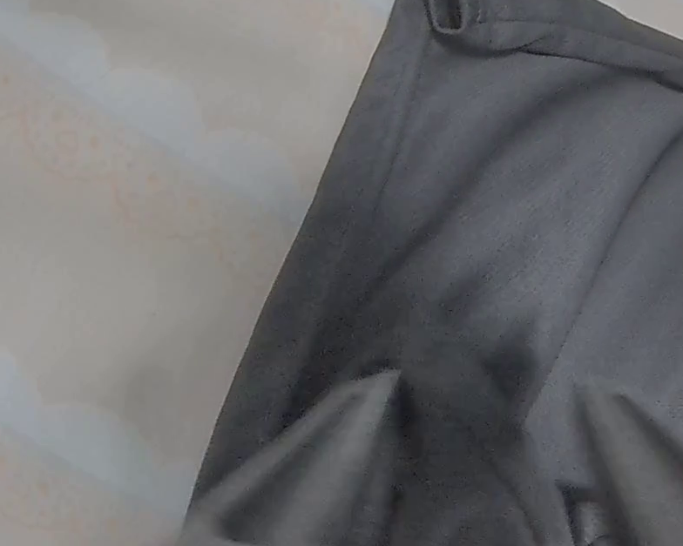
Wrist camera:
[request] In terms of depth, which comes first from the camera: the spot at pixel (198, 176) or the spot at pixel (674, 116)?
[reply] the spot at pixel (198, 176)
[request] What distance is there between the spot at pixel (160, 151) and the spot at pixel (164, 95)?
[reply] ~15 mm
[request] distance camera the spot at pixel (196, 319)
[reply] ~114 mm
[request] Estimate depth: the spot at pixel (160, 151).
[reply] ~114 mm
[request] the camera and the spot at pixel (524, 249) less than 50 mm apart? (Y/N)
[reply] N
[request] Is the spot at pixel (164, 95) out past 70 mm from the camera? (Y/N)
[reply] Y
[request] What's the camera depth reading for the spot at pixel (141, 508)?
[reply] ~107 mm
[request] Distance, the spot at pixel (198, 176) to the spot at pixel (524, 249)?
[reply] ~94 mm
